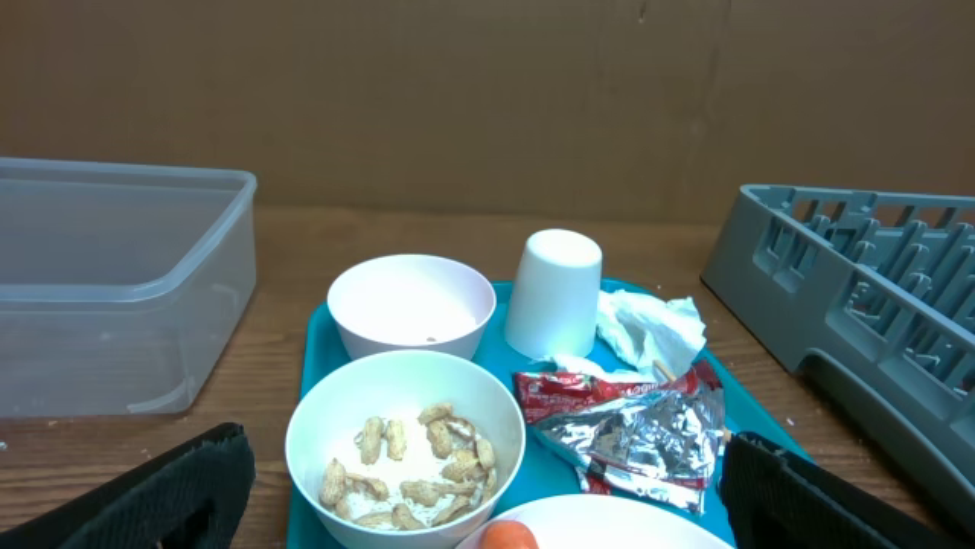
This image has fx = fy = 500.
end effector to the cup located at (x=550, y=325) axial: 23.8 centimeters
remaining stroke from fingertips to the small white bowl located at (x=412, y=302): 28.0 centimeters
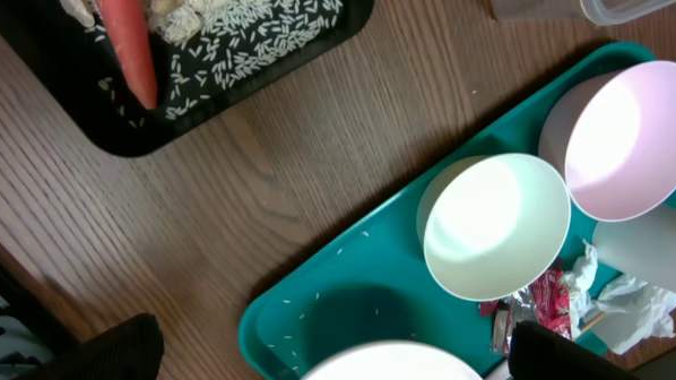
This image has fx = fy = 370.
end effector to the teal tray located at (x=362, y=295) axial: 18.4 centimeters
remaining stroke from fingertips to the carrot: 15.6 centimeters
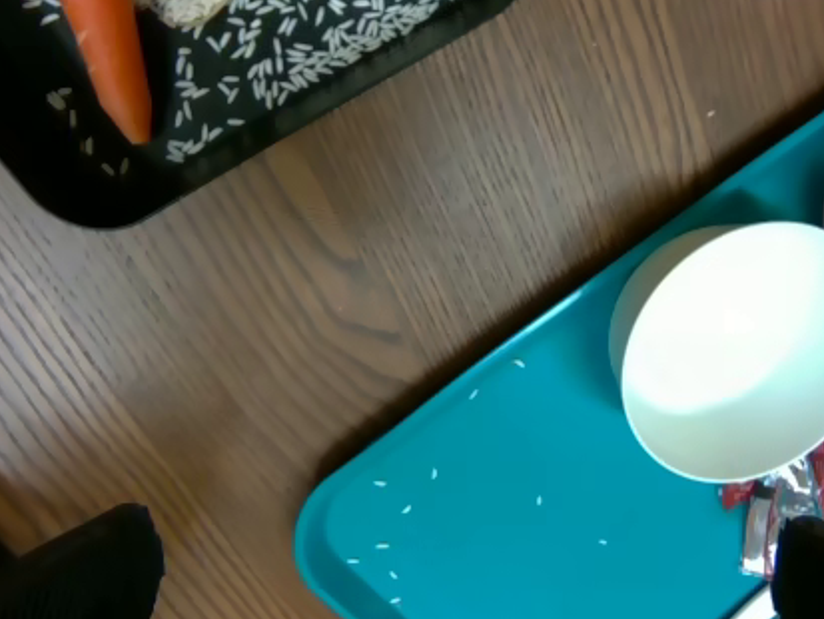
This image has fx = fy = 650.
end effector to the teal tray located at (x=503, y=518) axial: 18.0 centimeters
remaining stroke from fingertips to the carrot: 15.9 centimeters
